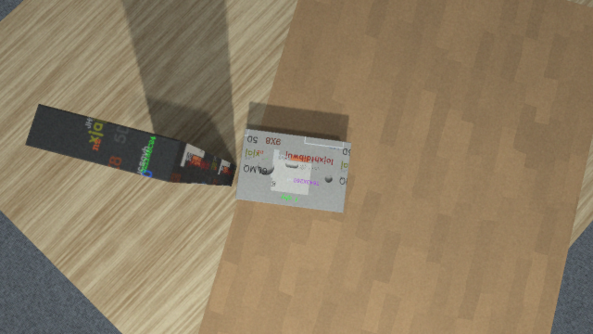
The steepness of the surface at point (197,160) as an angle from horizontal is 90 deg.
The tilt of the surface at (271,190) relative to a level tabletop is 0 deg.
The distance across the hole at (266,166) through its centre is 1.4 centimeters.
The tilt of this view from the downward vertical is 4 deg.
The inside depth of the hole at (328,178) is 0.5 centimeters.
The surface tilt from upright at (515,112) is 90 deg.
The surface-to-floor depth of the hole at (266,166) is 0.6 centimeters.
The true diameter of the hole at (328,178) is 0.6 centimeters.
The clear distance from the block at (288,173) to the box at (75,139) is 0.9 centimeters.
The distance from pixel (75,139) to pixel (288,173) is 15.4 centimeters.
